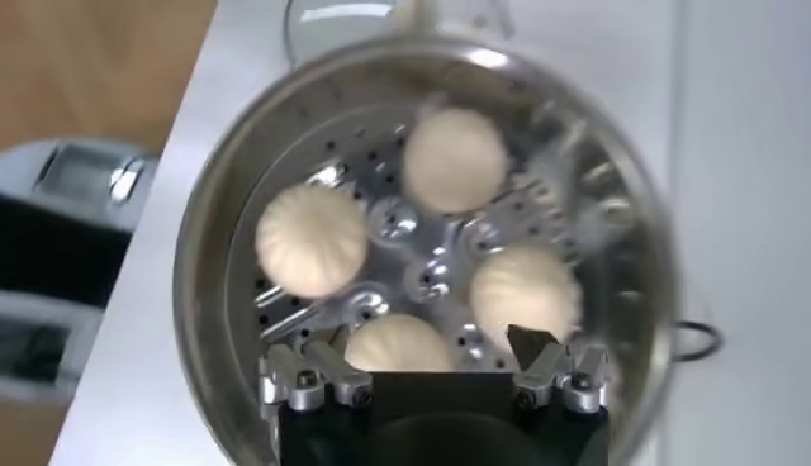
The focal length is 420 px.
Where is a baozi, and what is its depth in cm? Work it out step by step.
Position in the image: (313, 242)
Endpoints: (299, 297), (323, 186)
Size in the image = sqrt((323 - 299)**2 + (297 - 186)**2) = 114 px
Physical size ~ 7.5 cm
Depth = focal length * physical size / size in the image = 420 * 7.5 / 114 = 27.6 cm
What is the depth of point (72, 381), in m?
0.826
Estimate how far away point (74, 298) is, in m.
0.806
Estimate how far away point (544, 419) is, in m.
0.140
